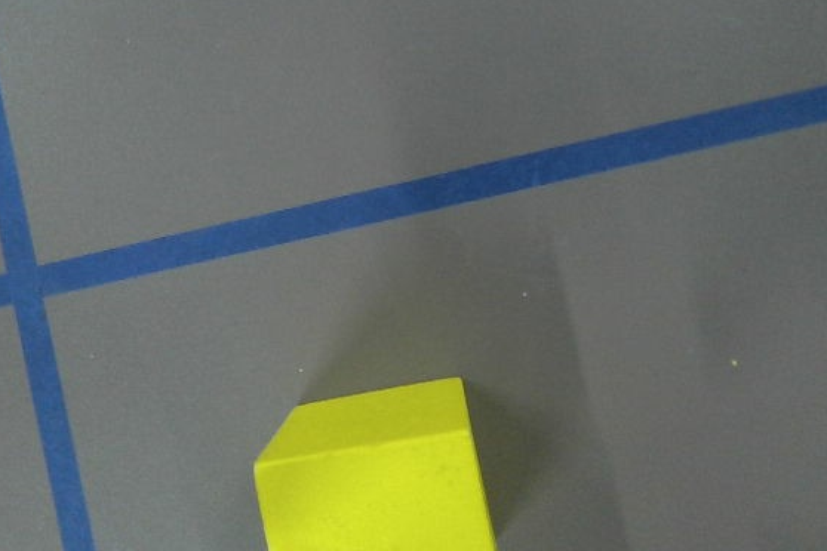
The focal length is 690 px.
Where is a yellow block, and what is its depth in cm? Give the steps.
Pixel: (366, 470)
Endpoints: (260, 502), (478, 463)
Size in the image = sqrt((478 - 260)^2 + (502 - 463)^2) = 221 px
Physical size ≈ 5.0 cm
Distance from the camera = focal length * physical size / size in the image = 690 * 5.0 / 221 = 15.6 cm
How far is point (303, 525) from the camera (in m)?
0.155
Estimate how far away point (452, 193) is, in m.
0.203
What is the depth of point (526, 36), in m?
0.202
